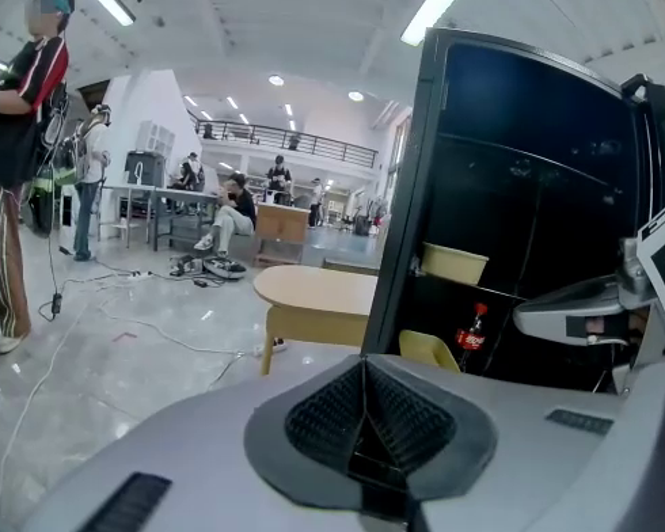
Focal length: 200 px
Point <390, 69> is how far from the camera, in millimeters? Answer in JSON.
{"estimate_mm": 2014}
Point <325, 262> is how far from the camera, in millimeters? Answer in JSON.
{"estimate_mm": 2601}
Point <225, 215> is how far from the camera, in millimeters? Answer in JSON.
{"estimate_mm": 2341}
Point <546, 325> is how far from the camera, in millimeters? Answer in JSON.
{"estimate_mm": 115}
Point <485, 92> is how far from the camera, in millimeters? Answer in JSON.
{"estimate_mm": 205}
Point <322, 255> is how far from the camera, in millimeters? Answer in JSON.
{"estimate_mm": 2764}
